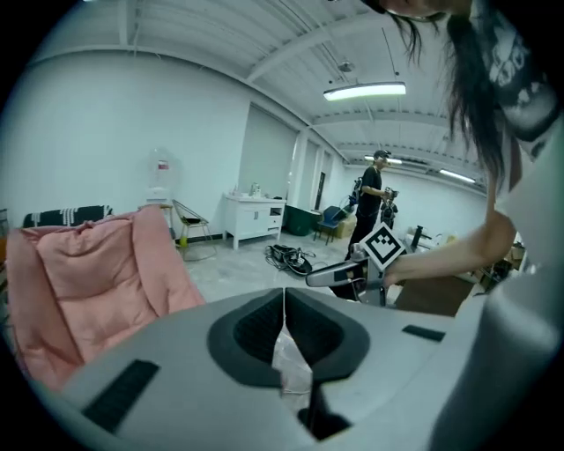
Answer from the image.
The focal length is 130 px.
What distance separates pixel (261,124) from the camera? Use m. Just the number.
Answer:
2.166
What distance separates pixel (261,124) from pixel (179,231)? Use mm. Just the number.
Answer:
2327
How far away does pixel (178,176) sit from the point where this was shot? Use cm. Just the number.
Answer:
143.4
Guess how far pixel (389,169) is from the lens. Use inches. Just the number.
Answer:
138.2
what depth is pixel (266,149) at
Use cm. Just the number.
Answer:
242.9
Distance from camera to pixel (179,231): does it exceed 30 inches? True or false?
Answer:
true
